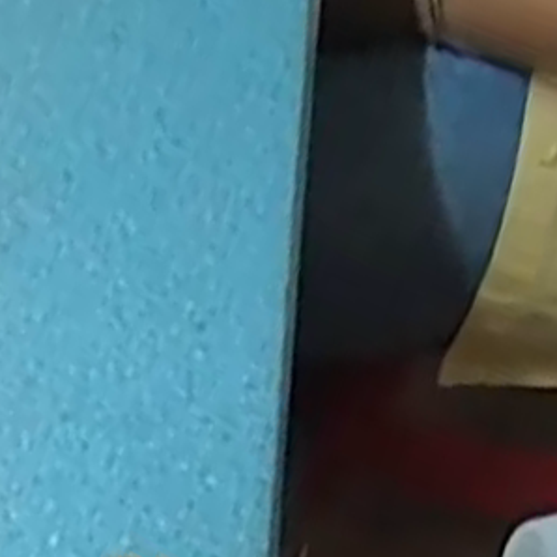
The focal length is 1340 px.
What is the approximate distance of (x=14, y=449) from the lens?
40.0 centimetres

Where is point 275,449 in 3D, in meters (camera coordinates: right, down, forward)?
(-0.001, 0.051, 0.409)

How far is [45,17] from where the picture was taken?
19.87 inches

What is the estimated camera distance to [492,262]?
2.101ft

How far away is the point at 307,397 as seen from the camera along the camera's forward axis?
0.930 metres

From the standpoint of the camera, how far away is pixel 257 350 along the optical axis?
1.401 ft

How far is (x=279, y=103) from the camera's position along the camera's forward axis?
49.6 cm

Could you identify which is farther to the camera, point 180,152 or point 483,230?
point 483,230

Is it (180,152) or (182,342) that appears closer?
(182,342)

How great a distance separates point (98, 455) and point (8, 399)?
3.4cm

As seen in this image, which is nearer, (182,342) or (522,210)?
(182,342)

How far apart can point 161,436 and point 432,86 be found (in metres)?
0.291

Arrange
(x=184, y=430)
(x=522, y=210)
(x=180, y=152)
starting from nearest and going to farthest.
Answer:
(x=184, y=430) → (x=180, y=152) → (x=522, y=210)

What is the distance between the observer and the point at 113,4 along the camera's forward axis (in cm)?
51.4

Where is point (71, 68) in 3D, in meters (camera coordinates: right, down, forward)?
(-0.077, -0.078, 0.494)

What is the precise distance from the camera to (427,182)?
63.9cm

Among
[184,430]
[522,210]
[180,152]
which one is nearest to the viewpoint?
[184,430]

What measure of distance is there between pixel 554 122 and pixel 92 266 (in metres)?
0.278

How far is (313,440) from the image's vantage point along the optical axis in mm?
958

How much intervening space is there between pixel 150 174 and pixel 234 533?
0.453ft

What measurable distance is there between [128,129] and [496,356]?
27.5 centimetres

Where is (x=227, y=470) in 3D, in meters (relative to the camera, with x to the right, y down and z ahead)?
(-0.015, 0.057, 0.402)

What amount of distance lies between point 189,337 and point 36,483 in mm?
69
